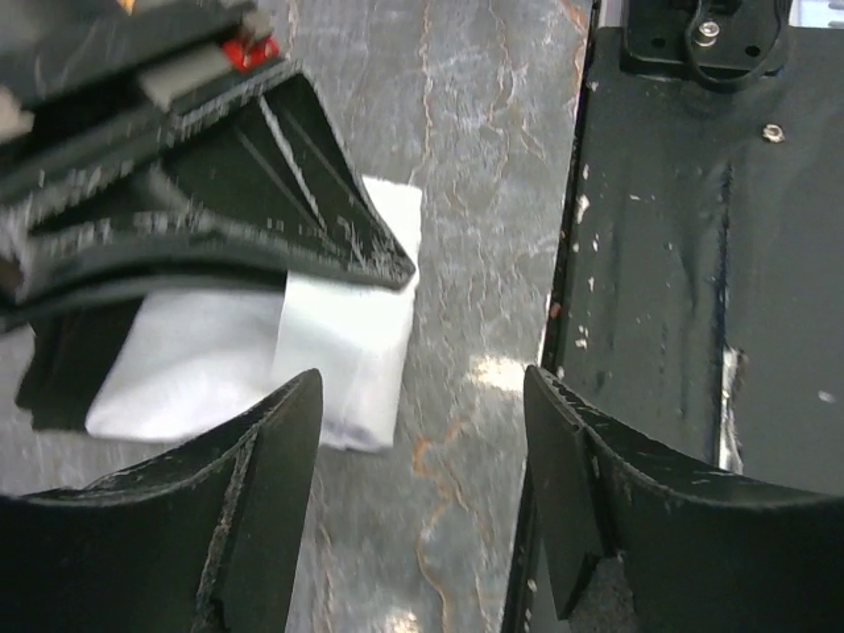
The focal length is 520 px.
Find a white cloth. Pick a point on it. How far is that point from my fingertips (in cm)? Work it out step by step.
Where the fingertips would meet: at (423, 383), depth ~ 14.9 cm
White cloth: at (203, 355), depth ~ 19.6 cm
Forward = object depth - fingertip depth = 19.6 - 14.9 = 4.7 cm
Right of the fingertips ~ -8.4 cm
Down from the fingertips ~ -0.5 cm
Total distance = sqrt(forward**2 + right**2 + down**2) = sqrt(4.7**2 + (-8.4)**2 + (-0.5)**2) = 9.6 cm
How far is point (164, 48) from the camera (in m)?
0.121
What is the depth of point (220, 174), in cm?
14.1
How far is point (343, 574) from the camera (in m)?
0.185
